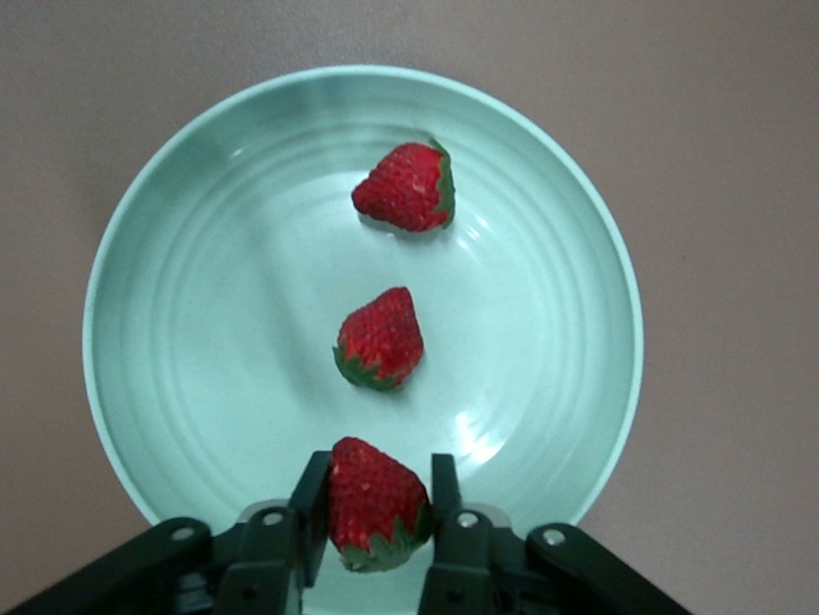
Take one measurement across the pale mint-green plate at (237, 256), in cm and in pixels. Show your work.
Physical size: about 19.5 cm
Edge pixels: (87, 297), (639, 302)
Size in pixels = sqrt((639 - 87)^2 + (302 - 297)^2) = 552 px
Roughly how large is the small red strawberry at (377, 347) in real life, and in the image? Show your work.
Physical size: about 3.3 cm
Edge pixels: (340, 371), (417, 322)
Size in pixels = sqrt((417 - 340)^2 + (371 - 322)^2) = 91 px
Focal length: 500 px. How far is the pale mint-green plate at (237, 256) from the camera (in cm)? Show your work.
Depth = focal length * physical size / size in pixels = 500 * 19.5 / 552 = 17.7 cm
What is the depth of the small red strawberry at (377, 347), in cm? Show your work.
Depth = focal length * physical size / size in pixels = 500 * 3.3 / 91 = 18.1 cm
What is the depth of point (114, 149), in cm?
19.4
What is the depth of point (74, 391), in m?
0.200
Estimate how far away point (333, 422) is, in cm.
19.8
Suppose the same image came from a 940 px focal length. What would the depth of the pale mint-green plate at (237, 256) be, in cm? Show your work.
Depth = focal length * physical size / size in pixels = 940 * 19.5 / 552 = 33.2 cm
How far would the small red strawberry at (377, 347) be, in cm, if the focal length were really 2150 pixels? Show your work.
Depth = focal length * physical size / size in pixels = 2150 * 3.3 / 91 = 78.0 cm
